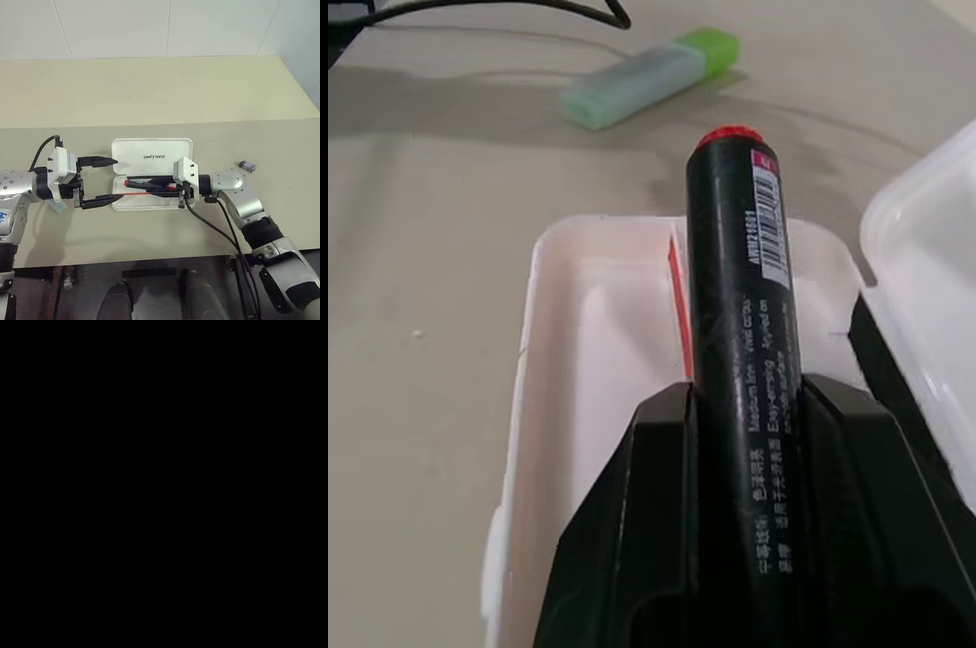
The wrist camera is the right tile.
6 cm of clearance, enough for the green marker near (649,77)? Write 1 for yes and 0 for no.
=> 1
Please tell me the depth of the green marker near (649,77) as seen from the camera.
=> Roughly 25.9 cm
